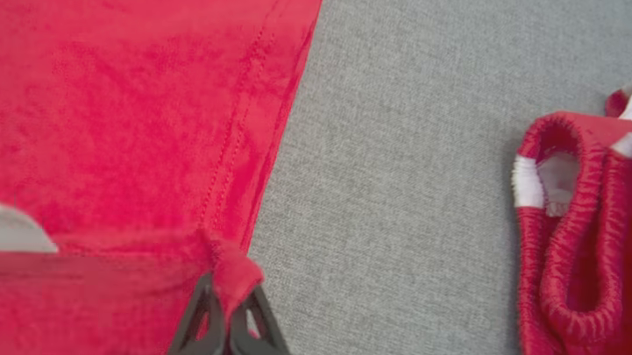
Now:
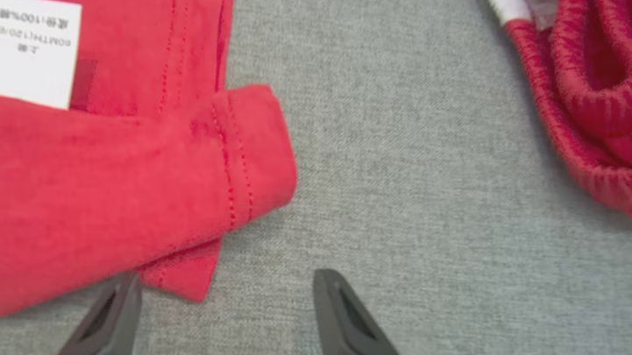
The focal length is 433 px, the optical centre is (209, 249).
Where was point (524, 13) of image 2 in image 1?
[538, 201]
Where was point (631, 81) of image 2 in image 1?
[596, 315]
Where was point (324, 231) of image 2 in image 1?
out of view
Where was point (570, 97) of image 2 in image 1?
[545, 303]
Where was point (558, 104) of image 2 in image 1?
[535, 300]
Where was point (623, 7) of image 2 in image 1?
[620, 234]
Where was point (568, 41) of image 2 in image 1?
[563, 248]
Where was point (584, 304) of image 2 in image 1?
out of view
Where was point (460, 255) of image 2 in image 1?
out of view
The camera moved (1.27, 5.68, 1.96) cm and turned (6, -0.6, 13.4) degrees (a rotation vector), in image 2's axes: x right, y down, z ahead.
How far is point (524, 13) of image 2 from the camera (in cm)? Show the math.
In image 1: (538, 201)
Lens distortion: too large to triangulate
Estimated depth ~ 15.8 cm
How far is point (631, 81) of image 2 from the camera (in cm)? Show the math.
In image 1: (596, 315)
Lens distortion: too large to triangulate
Estimated depth ~ 12.4 cm
